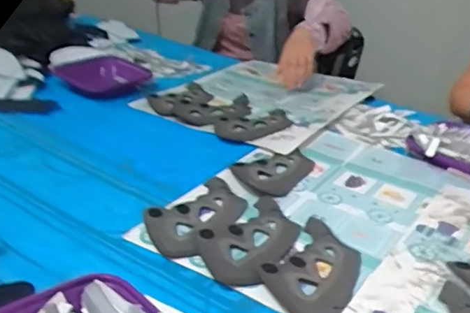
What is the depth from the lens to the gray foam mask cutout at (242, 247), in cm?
70.7
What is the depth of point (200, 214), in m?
0.743
